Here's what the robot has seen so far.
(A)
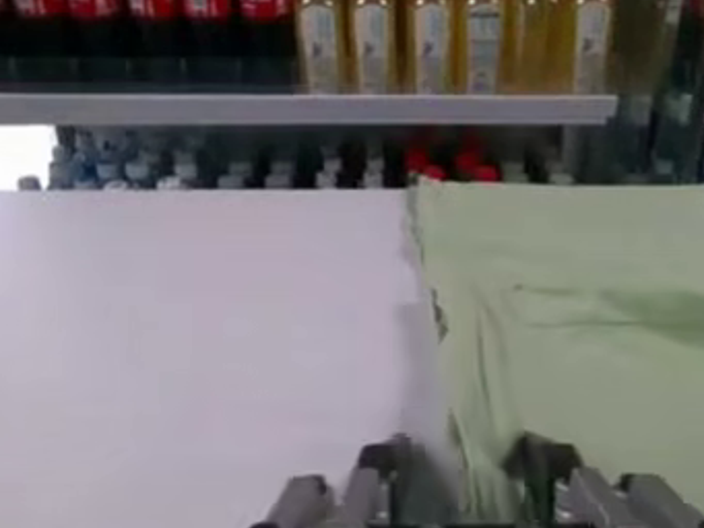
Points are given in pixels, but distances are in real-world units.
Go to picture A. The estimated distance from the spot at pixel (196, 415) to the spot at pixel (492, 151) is 97 cm.
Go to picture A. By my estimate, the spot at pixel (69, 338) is 31 cm from the camera.
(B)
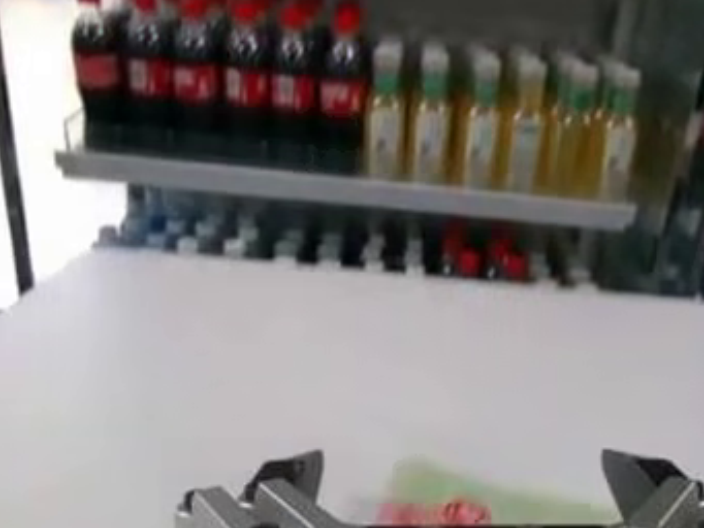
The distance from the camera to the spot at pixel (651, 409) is 39 cm.
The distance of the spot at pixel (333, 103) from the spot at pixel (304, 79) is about 5 cm.
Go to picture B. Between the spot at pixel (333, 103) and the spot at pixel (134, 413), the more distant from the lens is the spot at pixel (333, 103).
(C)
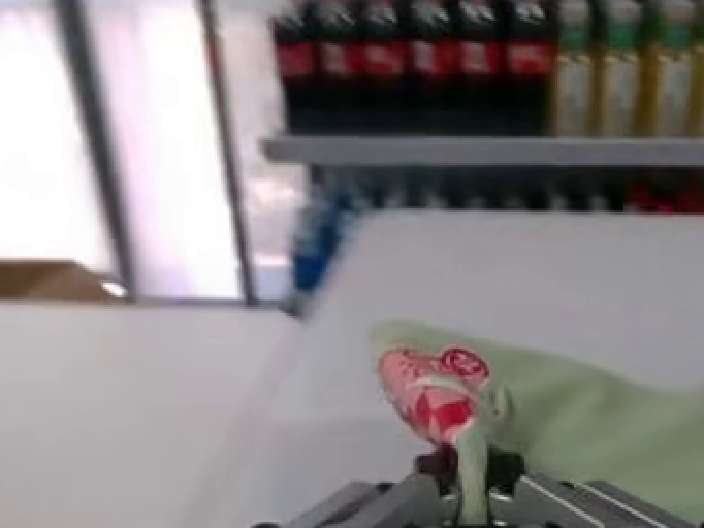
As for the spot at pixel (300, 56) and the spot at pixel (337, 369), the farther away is the spot at pixel (300, 56).
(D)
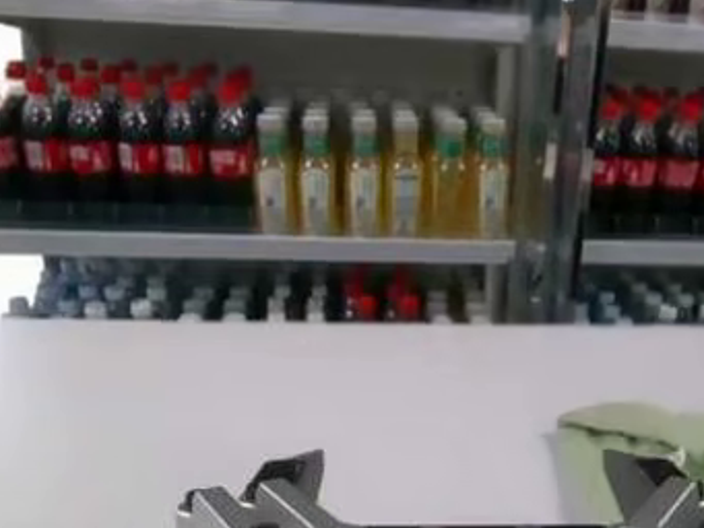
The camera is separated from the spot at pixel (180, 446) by 44 cm.
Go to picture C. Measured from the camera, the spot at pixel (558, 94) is 102 cm away.
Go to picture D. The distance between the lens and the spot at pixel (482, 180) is 112 cm.
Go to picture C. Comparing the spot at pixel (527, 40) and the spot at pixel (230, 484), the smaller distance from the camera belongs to the spot at pixel (230, 484).
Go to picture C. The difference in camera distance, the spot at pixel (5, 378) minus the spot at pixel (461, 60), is -64 cm.
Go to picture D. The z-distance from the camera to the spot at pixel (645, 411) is 47 cm.
